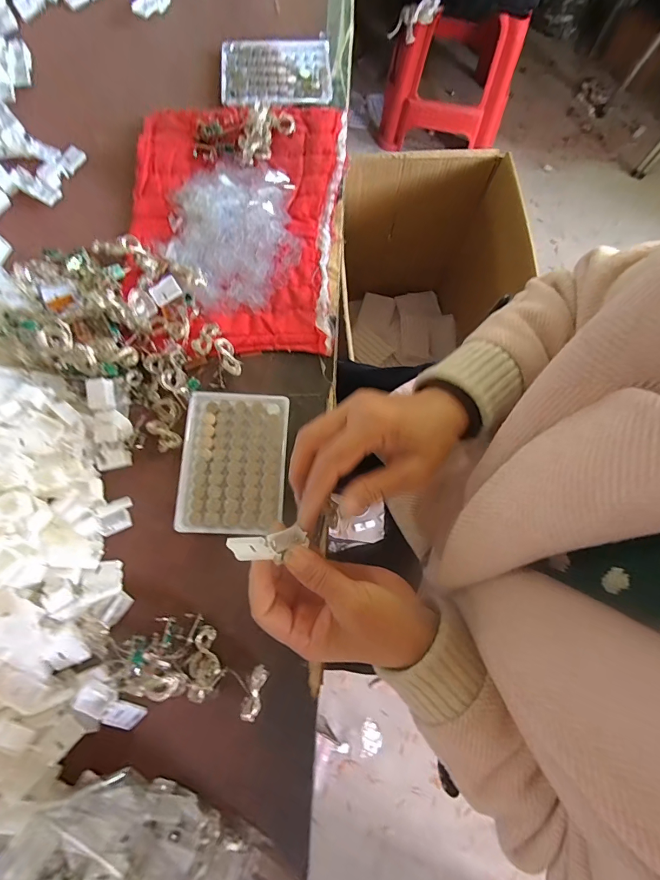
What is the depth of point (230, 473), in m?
0.35
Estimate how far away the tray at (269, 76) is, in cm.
46.3
